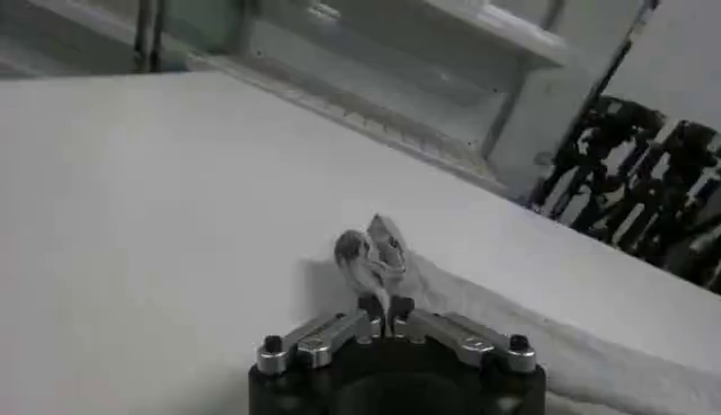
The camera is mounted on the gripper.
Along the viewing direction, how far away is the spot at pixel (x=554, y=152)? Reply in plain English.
Looking through the camera, the spot at pixel (x=554, y=152) is about 86.9cm away.
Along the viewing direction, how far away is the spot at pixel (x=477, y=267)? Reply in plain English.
Looking through the camera, the spot at pixel (x=477, y=267) is about 38.7cm away.
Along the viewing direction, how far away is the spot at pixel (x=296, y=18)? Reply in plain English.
Looking through the camera, the spot at pixel (x=296, y=18) is about 123.5cm away.
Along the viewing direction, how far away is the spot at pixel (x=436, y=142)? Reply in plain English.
Looking through the camera, the spot at pixel (x=436, y=142) is about 120.7cm away.
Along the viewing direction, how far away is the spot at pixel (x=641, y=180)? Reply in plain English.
Looking through the camera, the spot at pixel (x=641, y=180) is about 109.4cm away.
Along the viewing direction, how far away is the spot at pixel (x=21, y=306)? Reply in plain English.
Looking through the camera, the spot at pixel (x=21, y=306) is about 16.6cm away.
